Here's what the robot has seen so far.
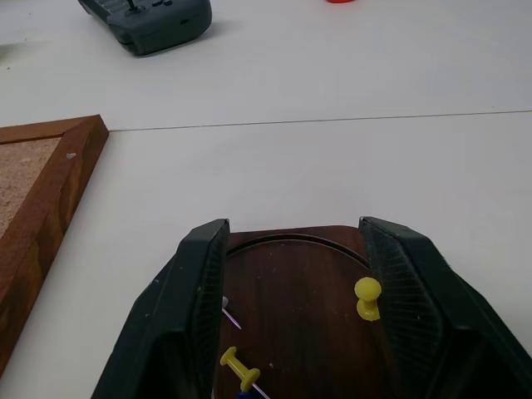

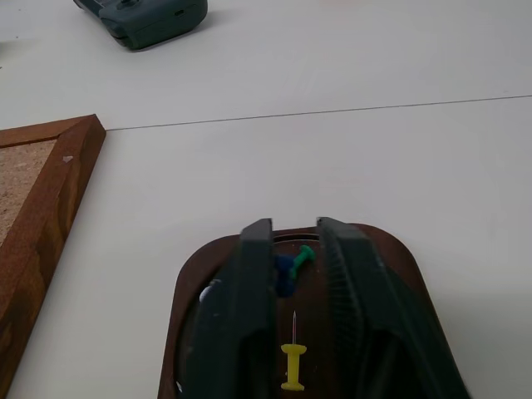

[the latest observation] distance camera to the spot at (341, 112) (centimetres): 20.5
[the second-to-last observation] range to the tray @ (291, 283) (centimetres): 13.5
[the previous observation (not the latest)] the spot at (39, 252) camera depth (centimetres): 14.9
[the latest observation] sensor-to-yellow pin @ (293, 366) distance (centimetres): 9.9
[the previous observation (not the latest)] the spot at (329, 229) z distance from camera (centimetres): 15.0
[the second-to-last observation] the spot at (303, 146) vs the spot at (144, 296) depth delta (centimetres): 13.4
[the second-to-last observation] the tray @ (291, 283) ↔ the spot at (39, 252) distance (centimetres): 11.6
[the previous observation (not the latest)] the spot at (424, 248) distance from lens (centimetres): 7.4
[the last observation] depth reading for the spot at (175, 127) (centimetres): 21.5
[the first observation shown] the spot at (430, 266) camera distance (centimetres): 6.9
